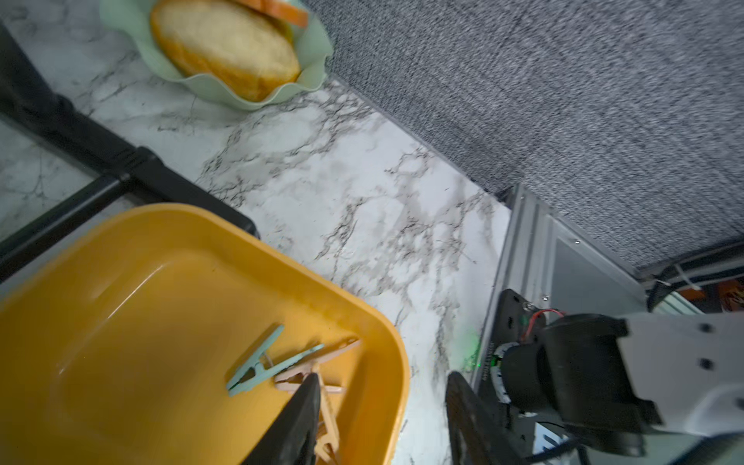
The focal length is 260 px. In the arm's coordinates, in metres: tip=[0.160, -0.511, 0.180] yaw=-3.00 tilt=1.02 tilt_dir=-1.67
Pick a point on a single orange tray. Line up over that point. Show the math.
Single orange tray: pixel (120, 313)
Where the gripper would land: (313, 388)
Error right in the picture: about -0.151 m
Error up in the picture: about 0.047 m
Picture right, in the arm's axes = (cos(yaw), sin(yaw)) = (cos(-3.00), sin(-3.00)) = (-0.990, -0.141)
Picture up, in the arm's axes = (-sin(yaw), cos(yaw)) = (0.141, -0.990)
Move = error right * picture right + error up * picture up = -0.151 * (-0.990, -0.141) + 0.047 * (0.141, -0.990) = (0.156, -0.025) m
Goal = tip + move = (0.160, -0.511) + (0.156, -0.025) = (0.316, -0.536) m
Length of the move = sqrt(0.156^2 + (-0.025)^2) = 0.158 m
Lined up before moving (within 0.02 m)? 0.158 >= 0.02, so no
